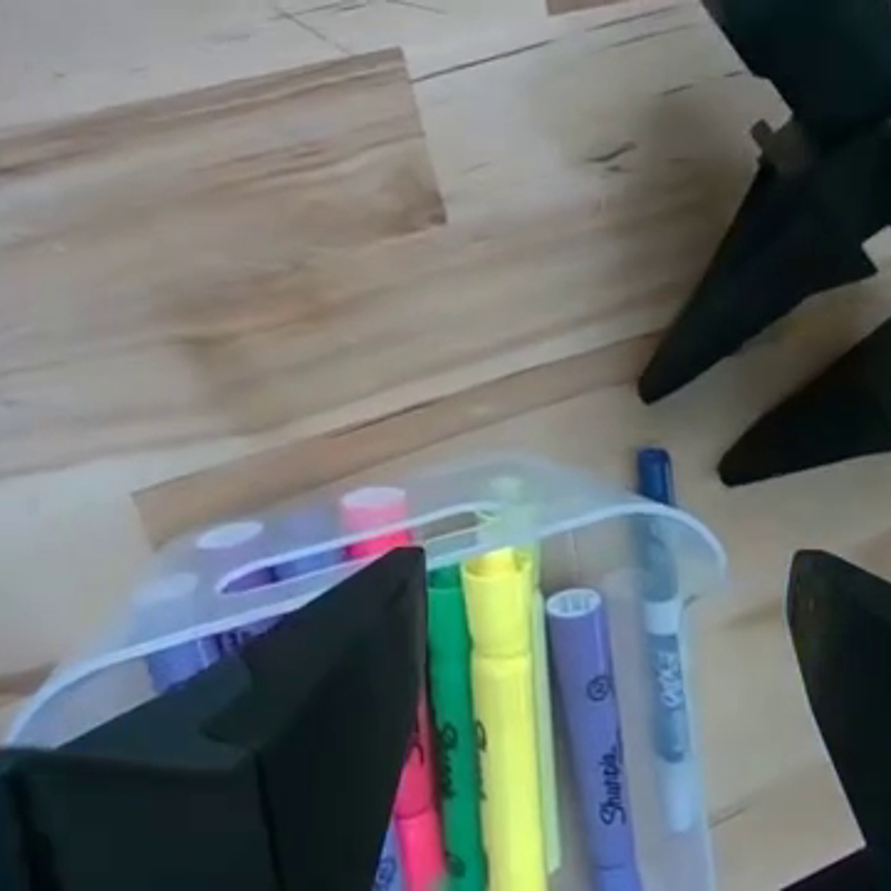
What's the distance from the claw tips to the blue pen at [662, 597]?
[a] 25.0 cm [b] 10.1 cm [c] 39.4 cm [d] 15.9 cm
[d]

